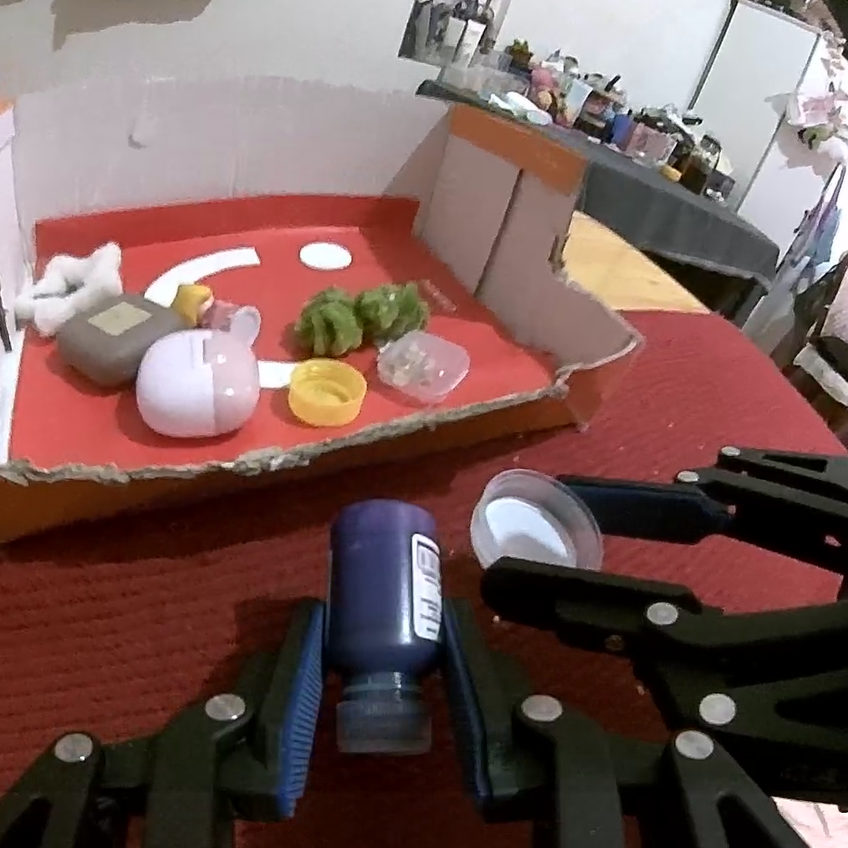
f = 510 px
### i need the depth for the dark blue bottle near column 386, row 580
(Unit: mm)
109

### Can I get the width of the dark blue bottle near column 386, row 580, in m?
0.025

